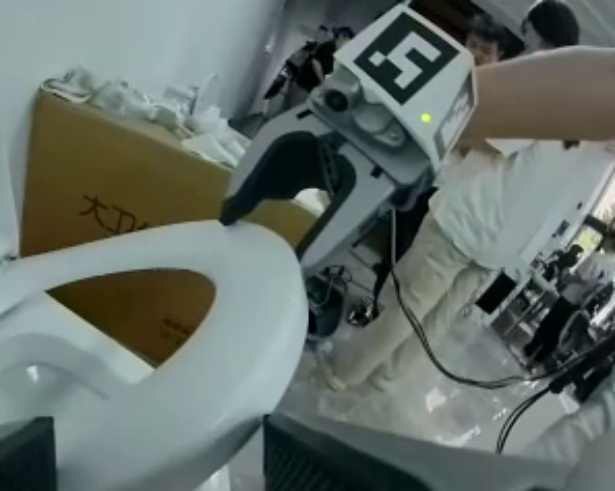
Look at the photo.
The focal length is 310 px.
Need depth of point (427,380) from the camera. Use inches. 74.5 inches
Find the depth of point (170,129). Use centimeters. 80.6 centimeters
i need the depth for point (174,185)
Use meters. 0.652 meters
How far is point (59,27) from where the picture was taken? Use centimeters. 51.8 centimeters
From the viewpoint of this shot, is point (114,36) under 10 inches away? no
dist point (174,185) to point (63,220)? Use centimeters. 36.4 centimeters
